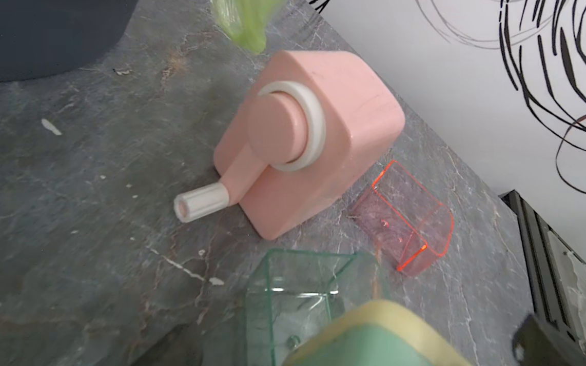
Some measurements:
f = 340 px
Compared with the surface at (568, 314), the surface at (390, 77) is farther from the lens by 15.2 cm.
The distance from the camera to the surface at (418, 166) is 32.9 cm.
In this photo, of the surface at (135, 122) and the crank handle located at (277, 128), the one closer to the camera is the crank handle located at (277, 128).
